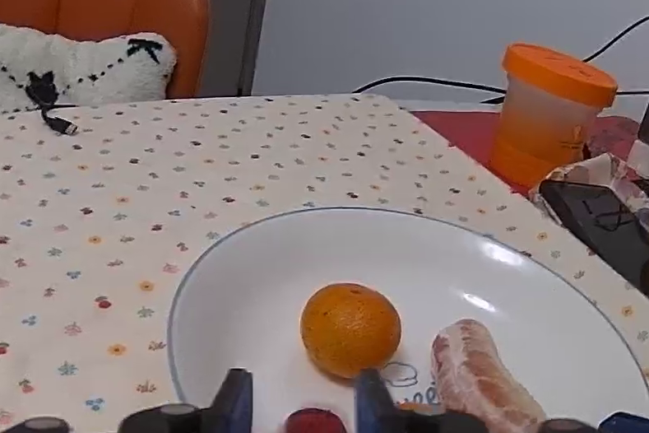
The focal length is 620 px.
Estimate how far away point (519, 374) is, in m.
0.278
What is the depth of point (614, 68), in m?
0.869
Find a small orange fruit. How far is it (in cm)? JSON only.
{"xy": [348, 322], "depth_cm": 24.5}
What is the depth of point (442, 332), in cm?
28.3
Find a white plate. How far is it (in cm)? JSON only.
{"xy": [238, 304], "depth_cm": 26.5}
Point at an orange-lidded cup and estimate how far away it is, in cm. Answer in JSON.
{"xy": [558, 95], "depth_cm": 45.1}
